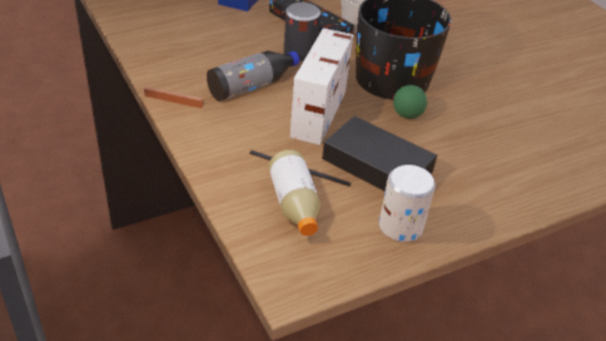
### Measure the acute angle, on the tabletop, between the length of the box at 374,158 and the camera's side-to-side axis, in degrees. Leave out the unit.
36

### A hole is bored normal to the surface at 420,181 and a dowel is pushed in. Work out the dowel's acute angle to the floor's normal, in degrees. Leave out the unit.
0

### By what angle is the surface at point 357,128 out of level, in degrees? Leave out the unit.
0

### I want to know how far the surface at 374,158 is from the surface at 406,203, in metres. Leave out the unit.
0.17

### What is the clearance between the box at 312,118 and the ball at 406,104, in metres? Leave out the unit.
0.10

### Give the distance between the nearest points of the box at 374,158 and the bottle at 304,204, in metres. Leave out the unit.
0.06

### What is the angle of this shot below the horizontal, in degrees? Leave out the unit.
42

